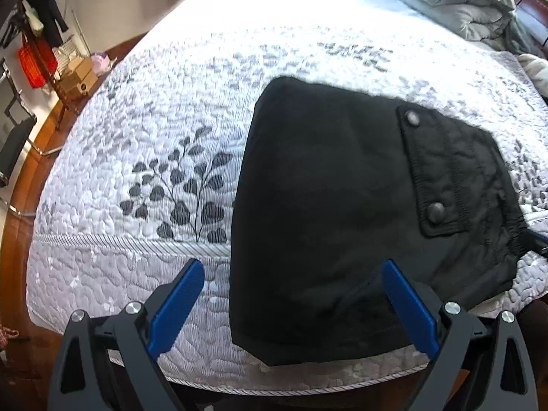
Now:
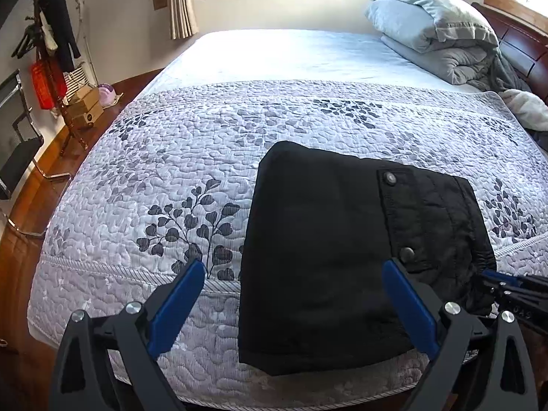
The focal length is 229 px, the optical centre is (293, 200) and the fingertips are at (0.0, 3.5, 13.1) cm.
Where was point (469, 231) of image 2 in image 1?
[499, 189]
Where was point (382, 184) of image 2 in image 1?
[405, 125]
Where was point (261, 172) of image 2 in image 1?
[257, 111]
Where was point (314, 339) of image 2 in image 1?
[323, 324]
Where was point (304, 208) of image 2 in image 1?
[309, 149]
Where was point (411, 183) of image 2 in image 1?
[437, 126]
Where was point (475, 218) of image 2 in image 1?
[504, 176]
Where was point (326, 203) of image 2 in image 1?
[336, 144]
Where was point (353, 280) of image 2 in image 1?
[373, 244]
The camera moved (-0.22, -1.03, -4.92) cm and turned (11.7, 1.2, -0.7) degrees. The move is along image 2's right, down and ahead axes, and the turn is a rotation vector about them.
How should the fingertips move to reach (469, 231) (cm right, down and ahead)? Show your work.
Match in image 1: (499, 189)
Lens distortion: too large to triangulate
Depth by eye ≈ 22.5 cm
Right of the camera ≈ 22.4 cm
Down from the camera ≈ 4.0 cm
From the fingertips = (right, down, depth) − fingertips = (22.4, 4.0, 22.5) − (0.0, 3.5, 13.1) = (22.4, 0.5, 9.4) cm
Between the fingers? no
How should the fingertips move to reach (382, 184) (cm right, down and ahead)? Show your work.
Match in image 1: (405, 125)
Lens distortion: too large to triangulate
Depth by eye ≈ 23.7 cm
Right of the camera ≈ 9.8 cm
Down from the camera ≈ -1.7 cm
From the fingertips = (right, down, depth) − fingertips = (9.8, -1.7, 23.7) − (0.0, 3.5, 13.1) = (9.8, -5.2, 10.6) cm
Between the fingers? no
